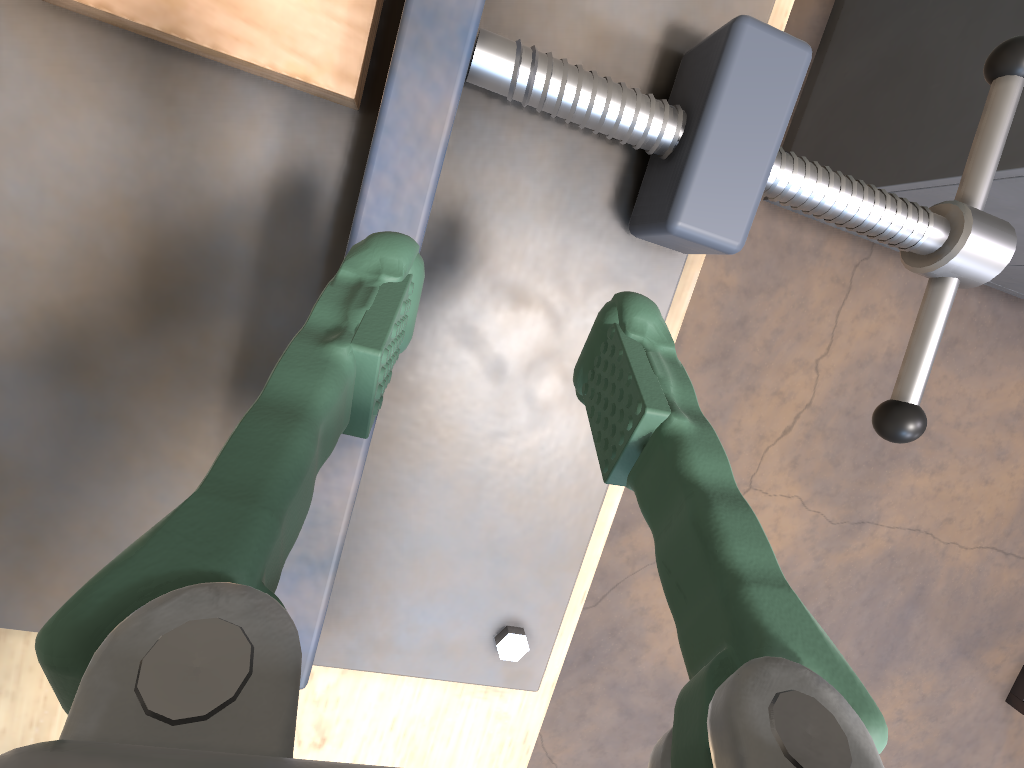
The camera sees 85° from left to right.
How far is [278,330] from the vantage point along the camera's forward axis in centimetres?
23.6

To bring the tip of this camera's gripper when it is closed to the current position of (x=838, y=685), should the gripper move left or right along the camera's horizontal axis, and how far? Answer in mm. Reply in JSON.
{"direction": "right", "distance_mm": 43}

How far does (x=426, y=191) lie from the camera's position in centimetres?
19.6

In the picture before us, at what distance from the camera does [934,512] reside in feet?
4.992

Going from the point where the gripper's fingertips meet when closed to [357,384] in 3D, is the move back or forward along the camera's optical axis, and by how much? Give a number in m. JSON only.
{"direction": "back", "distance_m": 0.036}

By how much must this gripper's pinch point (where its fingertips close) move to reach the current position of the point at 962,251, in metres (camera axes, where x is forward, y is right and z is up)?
(0.109, 0.198, 0.042)

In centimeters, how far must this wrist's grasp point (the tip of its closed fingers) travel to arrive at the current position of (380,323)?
4.0

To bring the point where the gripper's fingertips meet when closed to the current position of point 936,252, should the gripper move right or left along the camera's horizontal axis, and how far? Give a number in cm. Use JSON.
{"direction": "right", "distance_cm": 19.3}

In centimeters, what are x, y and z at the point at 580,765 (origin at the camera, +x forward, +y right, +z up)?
(149.9, 18.3, -102.1)

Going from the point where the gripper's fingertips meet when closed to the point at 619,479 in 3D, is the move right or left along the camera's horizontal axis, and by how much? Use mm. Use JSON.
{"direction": "right", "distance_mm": 24}

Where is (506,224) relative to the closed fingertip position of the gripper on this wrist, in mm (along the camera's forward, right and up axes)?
(108, 0, 54)

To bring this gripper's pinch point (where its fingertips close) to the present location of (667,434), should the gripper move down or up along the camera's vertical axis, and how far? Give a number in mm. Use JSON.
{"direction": "down", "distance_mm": 25}

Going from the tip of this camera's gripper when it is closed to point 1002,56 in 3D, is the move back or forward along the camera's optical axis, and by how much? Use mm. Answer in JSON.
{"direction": "forward", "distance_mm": 115}

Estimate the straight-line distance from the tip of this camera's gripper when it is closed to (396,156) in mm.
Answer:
93

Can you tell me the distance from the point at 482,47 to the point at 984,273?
0.784 feet

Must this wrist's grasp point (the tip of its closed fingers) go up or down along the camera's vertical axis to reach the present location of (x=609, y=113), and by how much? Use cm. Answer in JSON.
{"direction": "up", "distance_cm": 8.7}

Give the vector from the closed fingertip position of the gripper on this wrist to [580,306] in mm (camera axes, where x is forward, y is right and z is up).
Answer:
(122, 33, 20)

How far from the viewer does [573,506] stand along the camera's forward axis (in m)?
0.280
